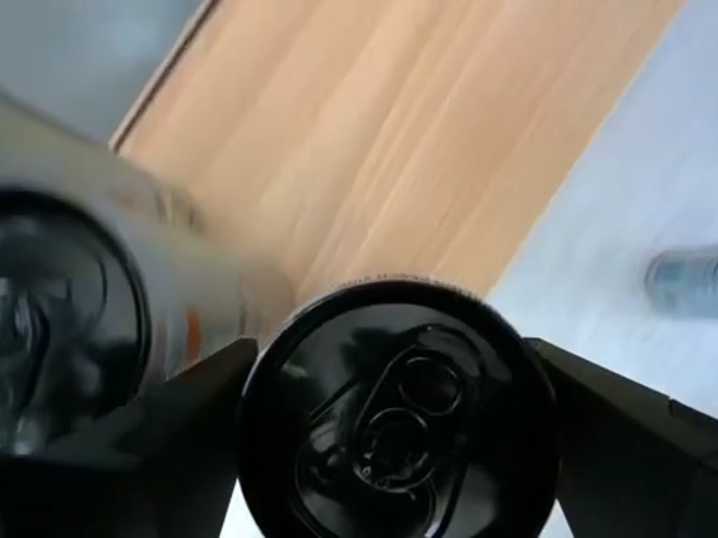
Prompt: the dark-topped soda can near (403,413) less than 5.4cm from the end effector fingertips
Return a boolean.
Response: true

